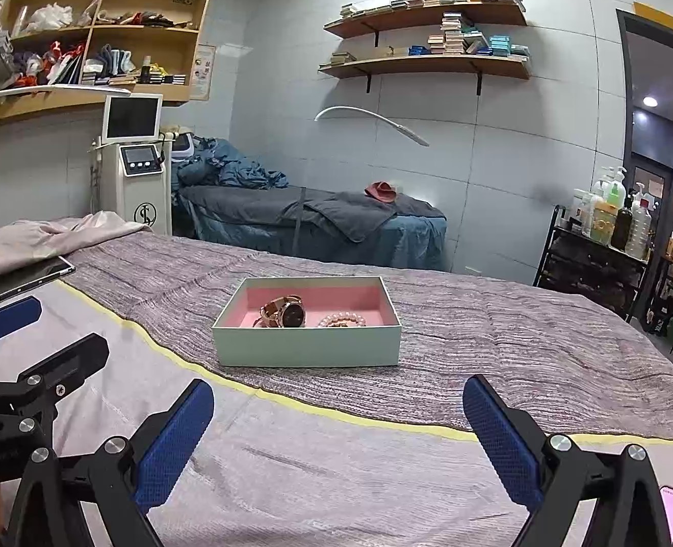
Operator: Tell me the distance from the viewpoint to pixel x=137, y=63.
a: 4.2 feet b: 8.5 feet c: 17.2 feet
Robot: a
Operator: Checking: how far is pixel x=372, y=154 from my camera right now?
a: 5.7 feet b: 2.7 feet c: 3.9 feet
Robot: a
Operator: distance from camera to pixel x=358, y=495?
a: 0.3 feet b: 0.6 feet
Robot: b
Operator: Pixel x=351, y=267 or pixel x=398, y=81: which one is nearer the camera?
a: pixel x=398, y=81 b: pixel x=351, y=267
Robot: b
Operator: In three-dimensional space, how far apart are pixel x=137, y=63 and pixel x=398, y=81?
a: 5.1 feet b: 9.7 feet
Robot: a
